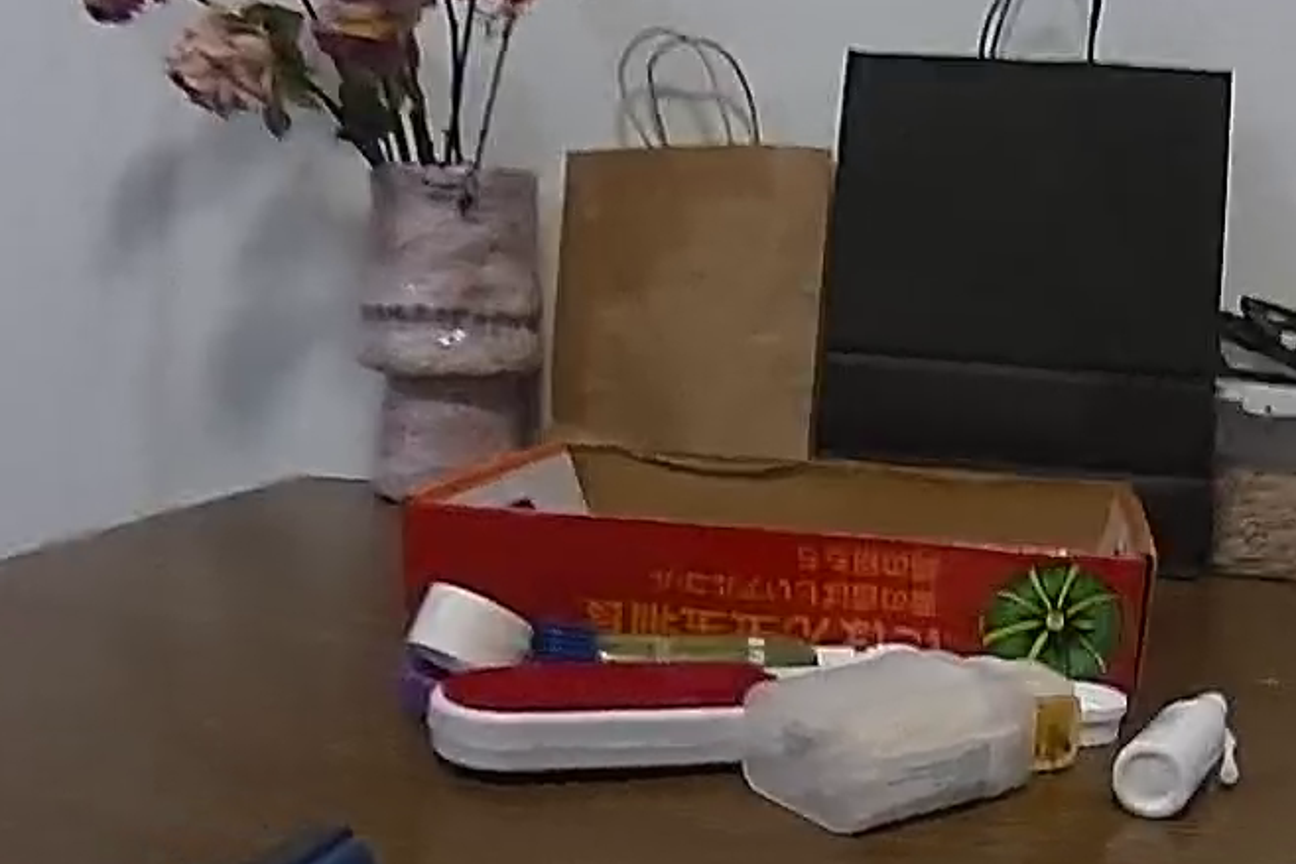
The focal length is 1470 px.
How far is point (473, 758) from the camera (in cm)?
49.3
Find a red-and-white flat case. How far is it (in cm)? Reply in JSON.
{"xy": [595, 721], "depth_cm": 50.3}
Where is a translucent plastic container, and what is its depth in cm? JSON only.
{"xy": [891, 744], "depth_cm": 48.3}
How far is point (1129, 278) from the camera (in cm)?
91.8
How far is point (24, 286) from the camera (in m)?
1.194
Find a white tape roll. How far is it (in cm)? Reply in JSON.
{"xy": [467, 632], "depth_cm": 54.7}
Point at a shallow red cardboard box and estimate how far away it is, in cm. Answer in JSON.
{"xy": [782, 583], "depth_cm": 62.5}
